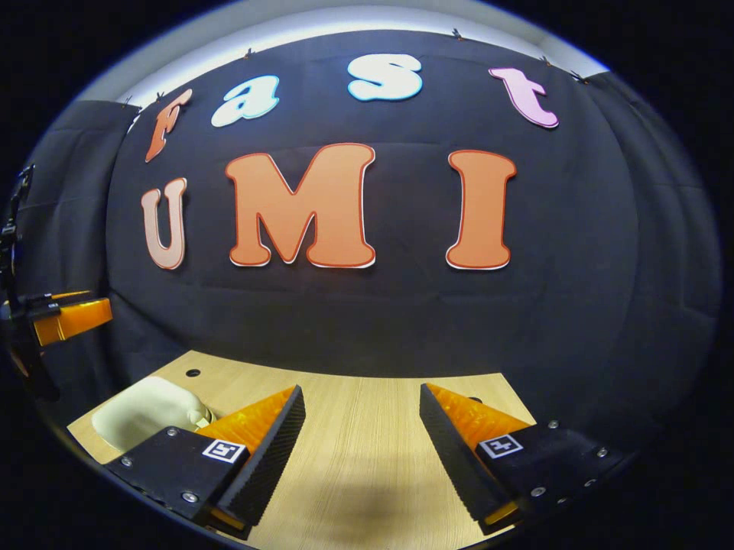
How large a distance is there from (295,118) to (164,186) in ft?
1.642

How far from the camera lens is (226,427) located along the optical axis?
0.082 metres

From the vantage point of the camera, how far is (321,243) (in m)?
0.553

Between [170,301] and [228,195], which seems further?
[170,301]

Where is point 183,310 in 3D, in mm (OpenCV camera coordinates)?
(-631, 135, 672)

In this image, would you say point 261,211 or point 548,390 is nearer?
point 261,211

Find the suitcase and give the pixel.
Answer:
(144, 412)

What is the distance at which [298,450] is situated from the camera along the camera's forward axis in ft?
1.230

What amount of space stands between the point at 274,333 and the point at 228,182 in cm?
49.2

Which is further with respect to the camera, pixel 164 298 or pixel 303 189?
pixel 164 298

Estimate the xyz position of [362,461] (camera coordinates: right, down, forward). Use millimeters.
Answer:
(-2, 412, 353)

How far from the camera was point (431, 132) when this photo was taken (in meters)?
0.474

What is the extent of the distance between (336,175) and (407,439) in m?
0.674

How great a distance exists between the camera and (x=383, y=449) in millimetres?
386

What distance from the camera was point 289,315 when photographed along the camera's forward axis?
627 mm

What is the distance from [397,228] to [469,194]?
19.3cm

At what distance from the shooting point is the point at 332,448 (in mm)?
388

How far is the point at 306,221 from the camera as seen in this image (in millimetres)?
539
